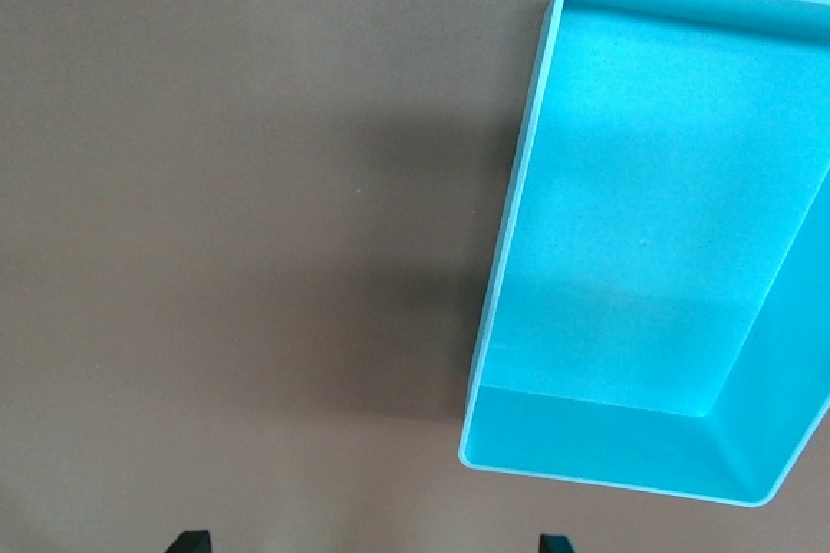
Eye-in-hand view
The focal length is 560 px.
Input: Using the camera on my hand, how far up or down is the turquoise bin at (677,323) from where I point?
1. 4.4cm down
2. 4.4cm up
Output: 2.
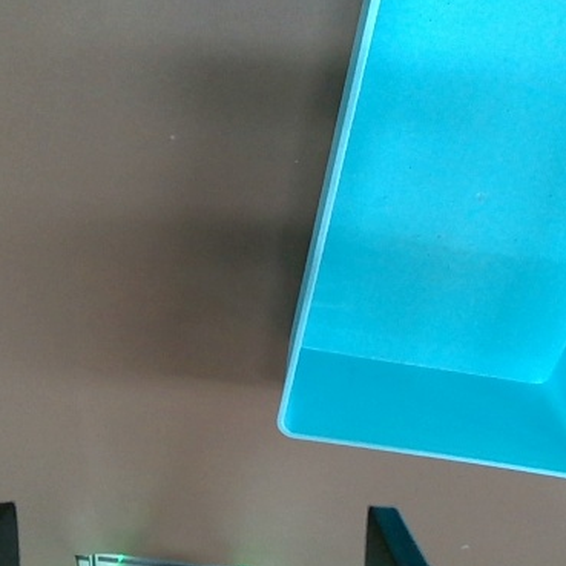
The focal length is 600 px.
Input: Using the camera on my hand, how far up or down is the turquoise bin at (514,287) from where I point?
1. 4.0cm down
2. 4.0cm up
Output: 2.
